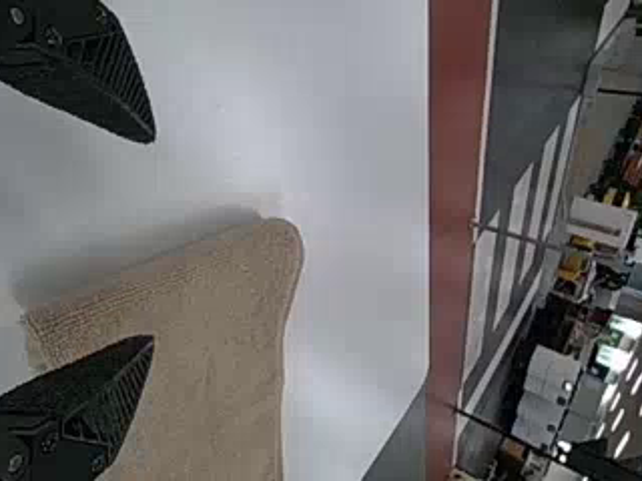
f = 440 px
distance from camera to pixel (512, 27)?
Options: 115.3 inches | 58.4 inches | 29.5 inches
115.3 inches
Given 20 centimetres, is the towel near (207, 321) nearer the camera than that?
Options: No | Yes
No
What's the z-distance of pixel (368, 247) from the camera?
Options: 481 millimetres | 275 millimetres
481 millimetres
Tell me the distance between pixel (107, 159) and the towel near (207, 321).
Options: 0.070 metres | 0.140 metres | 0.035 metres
0.140 metres
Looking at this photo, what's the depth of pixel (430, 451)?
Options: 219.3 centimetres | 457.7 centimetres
457.7 centimetres
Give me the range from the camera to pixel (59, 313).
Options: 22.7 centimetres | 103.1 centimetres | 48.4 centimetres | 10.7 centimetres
22.7 centimetres
